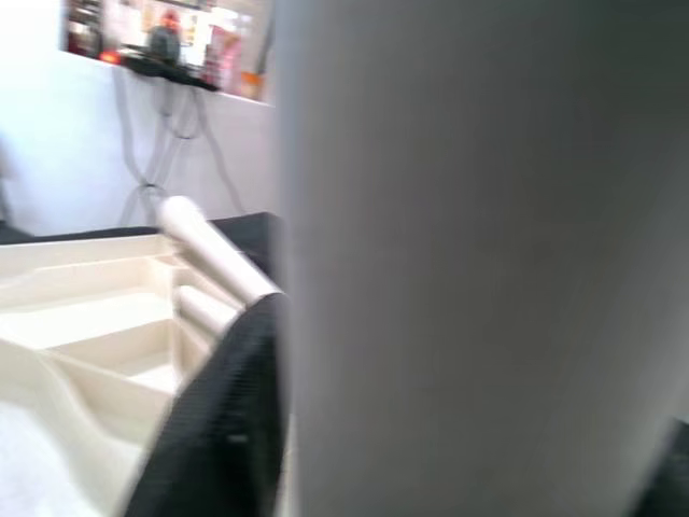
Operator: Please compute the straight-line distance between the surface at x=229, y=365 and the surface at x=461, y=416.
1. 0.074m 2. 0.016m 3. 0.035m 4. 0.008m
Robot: 3.
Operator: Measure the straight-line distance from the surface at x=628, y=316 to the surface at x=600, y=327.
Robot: 0.004m.
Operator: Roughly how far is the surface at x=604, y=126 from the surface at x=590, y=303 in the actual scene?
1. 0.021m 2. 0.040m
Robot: 1.
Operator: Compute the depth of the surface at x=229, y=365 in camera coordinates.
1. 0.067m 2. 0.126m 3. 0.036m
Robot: 1.
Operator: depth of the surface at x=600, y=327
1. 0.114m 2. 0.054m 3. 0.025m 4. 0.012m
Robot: 2.
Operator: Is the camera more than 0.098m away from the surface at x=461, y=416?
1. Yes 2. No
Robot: 2.
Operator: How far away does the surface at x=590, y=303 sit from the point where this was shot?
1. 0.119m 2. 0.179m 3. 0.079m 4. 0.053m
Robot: 4.
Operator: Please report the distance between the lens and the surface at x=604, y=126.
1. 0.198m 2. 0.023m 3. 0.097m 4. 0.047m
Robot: 4.
